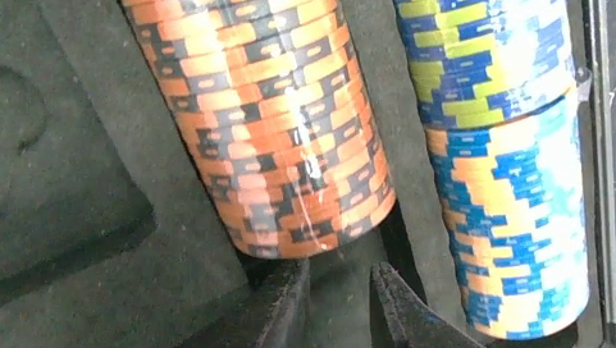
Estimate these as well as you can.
Give the depth of the spot at (594, 204) relative to the camera.
=> 6.2 in
Where along the depth axis is the spot at (357, 129), counting from the camera?
=> 4.4 in
Estimate the camera's range to the spot at (559, 312).
=> 5.7 in
